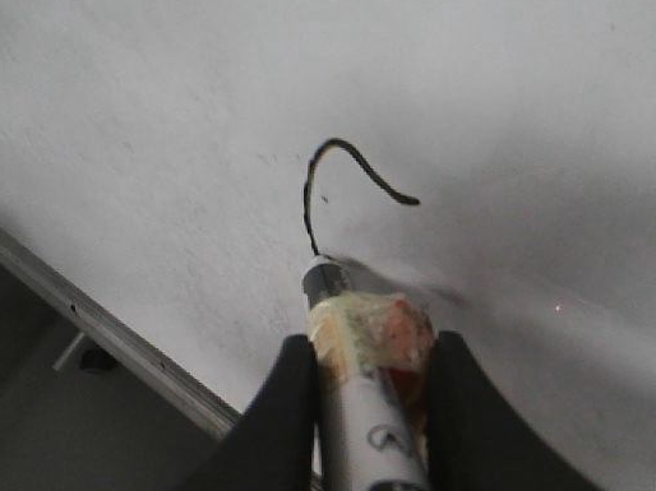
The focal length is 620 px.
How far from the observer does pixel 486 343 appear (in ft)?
0.598

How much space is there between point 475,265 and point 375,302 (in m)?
0.066

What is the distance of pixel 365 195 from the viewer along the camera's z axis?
18.9cm

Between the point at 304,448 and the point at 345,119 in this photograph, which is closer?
the point at 304,448

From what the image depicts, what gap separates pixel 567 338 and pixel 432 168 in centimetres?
5.8

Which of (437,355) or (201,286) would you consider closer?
(437,355)

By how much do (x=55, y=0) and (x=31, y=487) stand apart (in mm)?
1314

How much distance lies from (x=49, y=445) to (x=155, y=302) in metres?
1.229

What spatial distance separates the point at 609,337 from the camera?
0.521 feet

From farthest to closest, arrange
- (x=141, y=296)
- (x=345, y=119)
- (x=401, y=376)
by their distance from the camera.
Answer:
(x=141, y=296) > (x=345, y=119) > (x=401, y=376)

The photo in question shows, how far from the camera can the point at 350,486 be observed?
3.14 inches

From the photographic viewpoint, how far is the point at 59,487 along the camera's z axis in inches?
51.52

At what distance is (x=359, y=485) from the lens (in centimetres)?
7.9

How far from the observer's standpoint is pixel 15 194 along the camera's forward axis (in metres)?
0.327

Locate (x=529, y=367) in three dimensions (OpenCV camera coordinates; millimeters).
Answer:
(57, 35, 177)

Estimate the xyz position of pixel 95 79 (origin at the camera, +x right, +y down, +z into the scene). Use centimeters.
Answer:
(-9.0, -6.5, 24.7)

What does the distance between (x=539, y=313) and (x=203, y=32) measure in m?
0.137

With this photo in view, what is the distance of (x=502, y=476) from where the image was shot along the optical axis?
70mm

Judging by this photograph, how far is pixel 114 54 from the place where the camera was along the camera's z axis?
235mm

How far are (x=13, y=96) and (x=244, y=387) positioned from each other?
0.552 ft

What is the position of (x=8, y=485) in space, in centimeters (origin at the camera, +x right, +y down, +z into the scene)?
(-64.1, 48.1, 133.6)

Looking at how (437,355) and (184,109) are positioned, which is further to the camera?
(184,109)

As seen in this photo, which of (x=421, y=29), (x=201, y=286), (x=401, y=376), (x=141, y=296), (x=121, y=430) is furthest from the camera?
(x=121, y=430)
